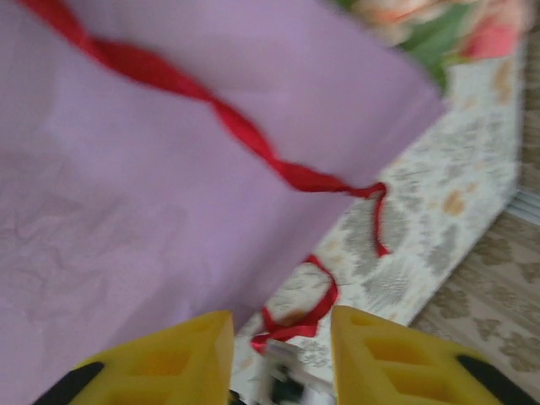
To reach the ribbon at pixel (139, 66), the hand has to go left.
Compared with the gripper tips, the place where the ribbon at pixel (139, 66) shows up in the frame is higher.
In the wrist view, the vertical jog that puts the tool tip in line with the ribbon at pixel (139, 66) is 6.2 centimetres up.
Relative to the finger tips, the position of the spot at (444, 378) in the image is lower.
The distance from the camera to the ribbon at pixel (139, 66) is 16.3 centimetres.
